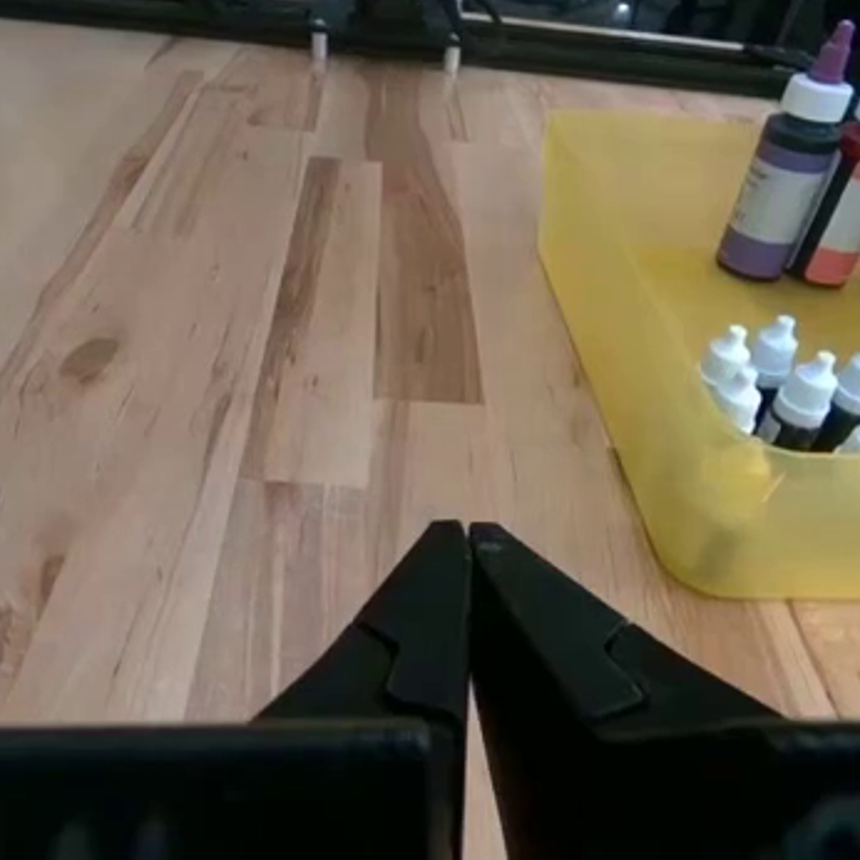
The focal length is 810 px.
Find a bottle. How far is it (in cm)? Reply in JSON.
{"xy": [799, 140], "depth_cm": 36.9}
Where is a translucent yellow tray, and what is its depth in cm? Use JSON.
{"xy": [776, 523], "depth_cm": 22.6}
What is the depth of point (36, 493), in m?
0.256
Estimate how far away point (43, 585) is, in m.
0.229
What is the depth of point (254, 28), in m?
0.660
